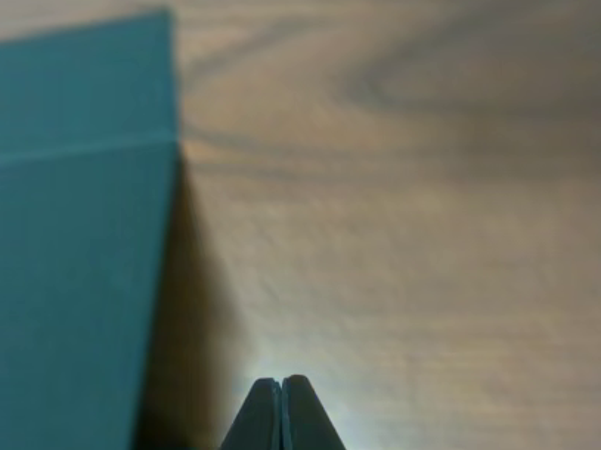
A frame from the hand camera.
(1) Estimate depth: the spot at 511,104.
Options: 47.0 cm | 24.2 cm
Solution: 24.2 cm
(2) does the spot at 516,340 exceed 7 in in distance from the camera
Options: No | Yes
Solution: Yes
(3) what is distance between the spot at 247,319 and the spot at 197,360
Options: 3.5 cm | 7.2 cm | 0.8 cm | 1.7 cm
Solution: 3.5 cm
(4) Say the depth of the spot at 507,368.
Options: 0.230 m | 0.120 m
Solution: 0.230 m
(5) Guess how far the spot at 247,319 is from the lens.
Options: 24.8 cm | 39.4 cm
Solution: 24.8 cm
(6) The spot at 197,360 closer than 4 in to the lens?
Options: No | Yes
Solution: No
